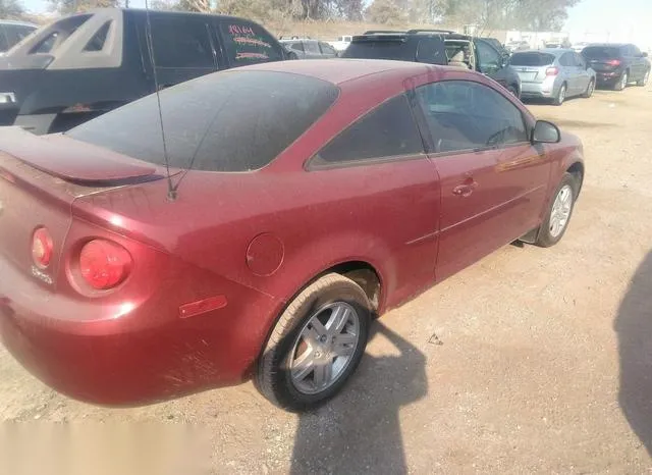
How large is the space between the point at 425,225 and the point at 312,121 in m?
0.86

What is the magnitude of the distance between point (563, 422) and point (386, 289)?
41.4 inches

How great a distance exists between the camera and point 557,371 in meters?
2.82

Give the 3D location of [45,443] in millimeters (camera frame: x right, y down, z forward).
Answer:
(-1238, 910, 2256)

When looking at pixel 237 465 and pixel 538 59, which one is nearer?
pixel 237 465

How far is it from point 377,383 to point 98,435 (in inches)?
53.2

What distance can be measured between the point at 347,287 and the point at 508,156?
1.65 metres

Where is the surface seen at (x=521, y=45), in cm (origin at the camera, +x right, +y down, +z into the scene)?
(1383, -1361, 3625)

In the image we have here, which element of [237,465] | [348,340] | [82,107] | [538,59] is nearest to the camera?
[237,465]

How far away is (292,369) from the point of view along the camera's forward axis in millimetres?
2350

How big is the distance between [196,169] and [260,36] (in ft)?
16.9

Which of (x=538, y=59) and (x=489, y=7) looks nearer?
(x=538, y=59)

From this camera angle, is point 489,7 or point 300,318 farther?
point 489,7

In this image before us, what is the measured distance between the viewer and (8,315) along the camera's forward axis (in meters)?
1.91

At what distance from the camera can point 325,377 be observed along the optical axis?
253cm

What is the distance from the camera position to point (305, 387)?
7.99 feet

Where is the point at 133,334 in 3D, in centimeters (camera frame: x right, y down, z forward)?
(-66, 33, 175)

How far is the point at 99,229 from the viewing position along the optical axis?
1.71m

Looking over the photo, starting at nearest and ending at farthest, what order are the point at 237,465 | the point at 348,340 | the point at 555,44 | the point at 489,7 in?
the point at 237,465 < the point at 348,340 < the point at 555,44 < the point at 489,7

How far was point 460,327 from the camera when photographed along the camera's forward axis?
3.22 m

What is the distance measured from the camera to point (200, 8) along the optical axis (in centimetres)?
2741

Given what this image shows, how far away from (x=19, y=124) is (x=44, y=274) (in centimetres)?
336

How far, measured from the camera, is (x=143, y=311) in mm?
1744
